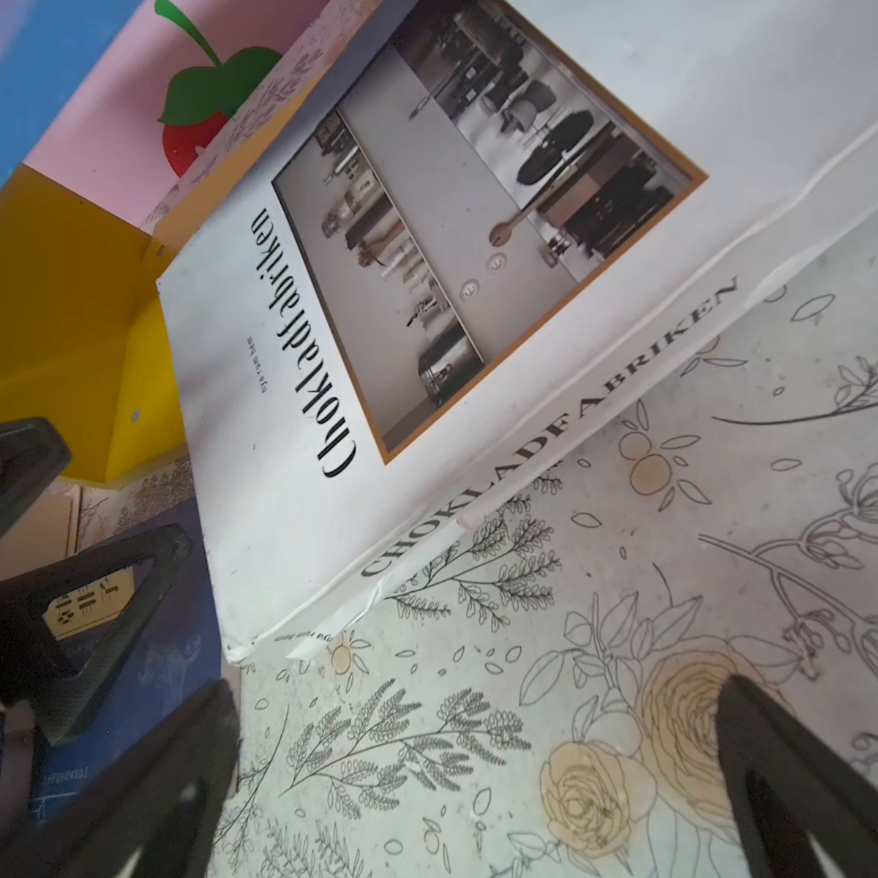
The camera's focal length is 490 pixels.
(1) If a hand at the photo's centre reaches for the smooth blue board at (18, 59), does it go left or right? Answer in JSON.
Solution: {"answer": "left"}
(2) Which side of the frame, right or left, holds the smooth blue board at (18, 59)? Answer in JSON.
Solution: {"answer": "left"}
